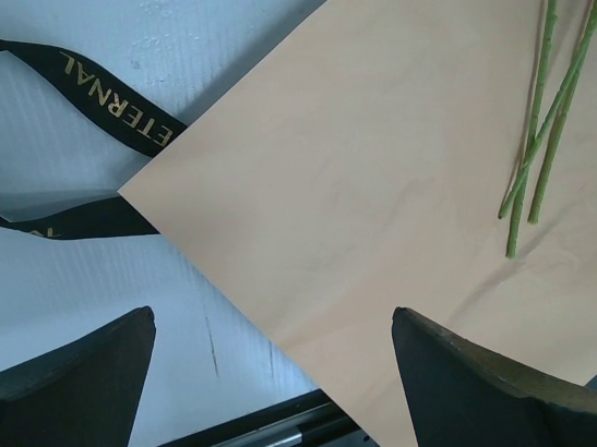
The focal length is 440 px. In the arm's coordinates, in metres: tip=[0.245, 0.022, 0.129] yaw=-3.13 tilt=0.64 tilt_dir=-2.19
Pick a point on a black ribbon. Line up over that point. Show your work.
Black ribbon: at (119, 111)
Spot straight below the gripper: (196, 234)
Gap right in the image ≈ -0.031 m
Gap up in the image ≈ 0.063 m
Image right, in the arm's axes = (cos(yaw), sin(yaw)) = (cos(-3.13), sin(-3.13)) = (-1.000, -0.012)
Image up, in the arm's axes = (-sin(yaw), cos(yaw)) = (0.012, -1.000)
Move = gap right * image right + gap up * image up = -0.031 * (-1.000, -0.012) + 0.063 * (0.012, -1.000) = (0.032, -0.063) m
Target = tip + move = (0.245, 0.022) + (0.032, -0.063) = (0.277, -0.041) m
Length of the move = sqrt(0.032^2 + (-0.063)^2) = 0.071 m
Lined up before moving (within 0.02 m)? 0.071 >= 0.02, so no
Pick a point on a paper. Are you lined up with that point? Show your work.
Paper: at (333, 193)
Spot straight below the gripper: (196, 234)
Gap right in the image ≈ 0.087 m
Gap up in the image ≈ 0.015 m
Image right, in the arm's axes = (cos(yaw), sin(yaw)) = (cos(-3.13), sin(-3.13)) = (-1.000, -0.012)
Image up, in the arm's axes = (-sin(yaw), cos(yaw)) = (0.012, -1.000)
Move = gap right * image right + gap up * image up = 0.087 * (-1.000, -0.012) + 0.015 * (0.012, -1.000) = (-0.087, -0.016) m
Target = tip + move = (0.245, 0.022) + (-0.087, -0.016) = (0.158, 0.006) m
Length of the move = sqrt((-0.087)^2 + (-0.016)^2) = 0.088 m
Lined up (within 0.02 m)? 0.088 >= 0.02, so no
